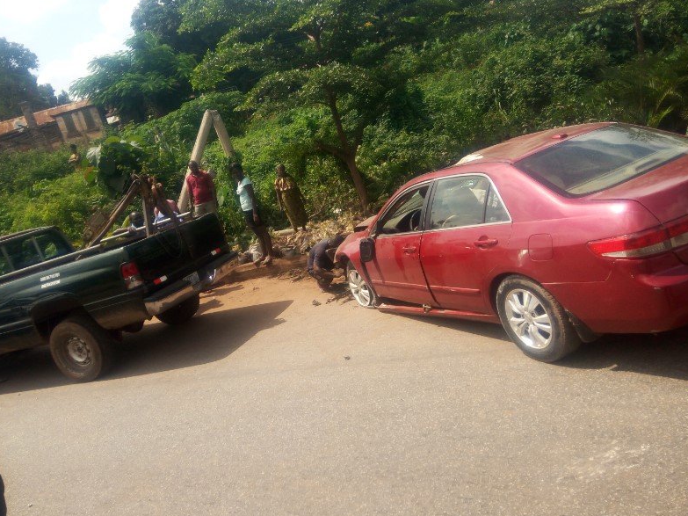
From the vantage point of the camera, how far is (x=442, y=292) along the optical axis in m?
5.63

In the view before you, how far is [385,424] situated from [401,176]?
8.27 metres

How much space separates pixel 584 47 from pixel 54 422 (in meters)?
12.9

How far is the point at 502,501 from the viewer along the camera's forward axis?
10.8ft

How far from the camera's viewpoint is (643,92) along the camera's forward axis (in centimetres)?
934

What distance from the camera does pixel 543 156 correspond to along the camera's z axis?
16.0 ft

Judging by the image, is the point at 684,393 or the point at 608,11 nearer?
the point at 684,393

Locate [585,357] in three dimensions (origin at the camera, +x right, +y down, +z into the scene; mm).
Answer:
(1809, 743, 4708)

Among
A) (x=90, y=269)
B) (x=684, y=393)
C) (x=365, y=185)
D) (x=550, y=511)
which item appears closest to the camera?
(x=550, y=511)

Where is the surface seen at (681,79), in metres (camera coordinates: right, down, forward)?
(4.81, -2.54, 8.93)

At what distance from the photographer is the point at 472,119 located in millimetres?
12200

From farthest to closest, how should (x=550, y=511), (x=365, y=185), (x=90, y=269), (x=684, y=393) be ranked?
(x=365, y=185) → (x=90, y=269) → (x=684, y=393) → (x=550, y=511)

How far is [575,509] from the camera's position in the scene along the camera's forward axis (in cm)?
307

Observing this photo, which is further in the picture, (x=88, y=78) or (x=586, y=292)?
(x=88, y=78)

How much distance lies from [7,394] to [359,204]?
23.3 ft

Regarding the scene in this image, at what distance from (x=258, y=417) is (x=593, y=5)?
31.0 feet

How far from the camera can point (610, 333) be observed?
4.59 m

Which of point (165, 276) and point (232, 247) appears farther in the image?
point (232, 247)

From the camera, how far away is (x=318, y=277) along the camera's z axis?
8682 mm

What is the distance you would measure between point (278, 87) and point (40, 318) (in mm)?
4916

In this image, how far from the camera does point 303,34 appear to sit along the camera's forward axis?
33.5 ft

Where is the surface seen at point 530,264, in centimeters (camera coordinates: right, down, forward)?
(132, 4, 445)

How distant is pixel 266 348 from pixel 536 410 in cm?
362
